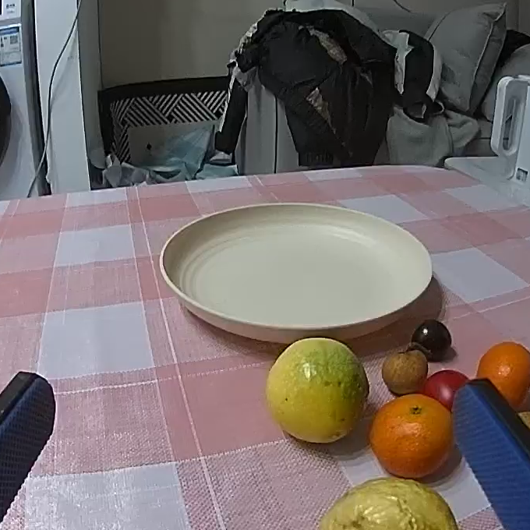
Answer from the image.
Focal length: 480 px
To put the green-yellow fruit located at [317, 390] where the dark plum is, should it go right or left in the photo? Right
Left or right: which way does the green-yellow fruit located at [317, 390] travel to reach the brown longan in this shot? Right
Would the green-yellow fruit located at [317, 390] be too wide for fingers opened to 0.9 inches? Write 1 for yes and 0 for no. 1
